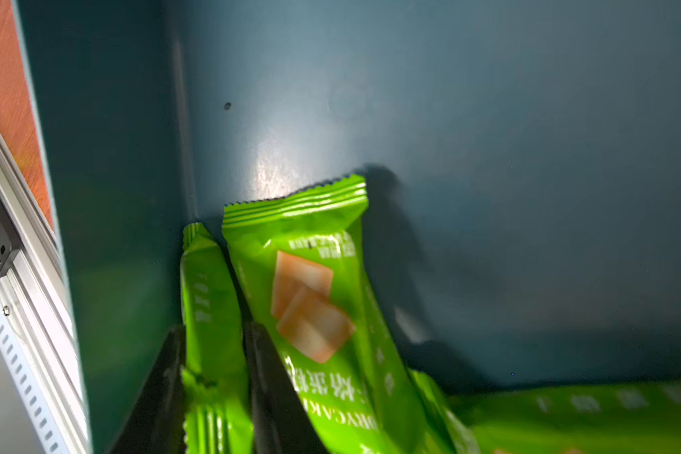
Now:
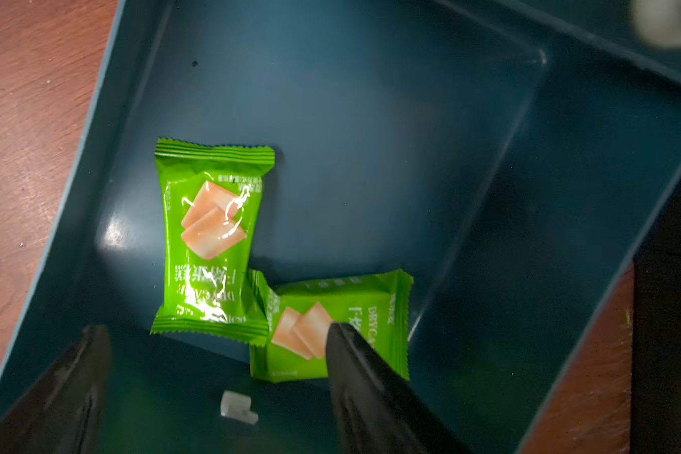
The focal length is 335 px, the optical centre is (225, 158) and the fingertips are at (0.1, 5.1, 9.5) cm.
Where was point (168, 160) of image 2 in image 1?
[235, 232]
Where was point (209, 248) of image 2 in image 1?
[317, 346]
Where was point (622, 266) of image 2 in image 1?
out of view
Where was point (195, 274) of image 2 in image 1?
[312, 383]
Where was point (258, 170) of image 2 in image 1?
[342, 219]
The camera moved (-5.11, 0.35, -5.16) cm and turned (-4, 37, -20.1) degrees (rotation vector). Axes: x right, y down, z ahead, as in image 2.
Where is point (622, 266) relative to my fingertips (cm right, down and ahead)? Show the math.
Match in image 1: out of view, so can't triangulate
Depth ≈ 12.0 cm
Right of the camera ≈ 14.3 cm
Down from the camera ≈ 3.6 cm
From the fingertips = (right, down, depth) − fingertips = (14.3, 3.6, 12.0) − (0.1, 5.1, 9.5) = (14.2, -1.5, 2.5) cm
Between the fingers? no
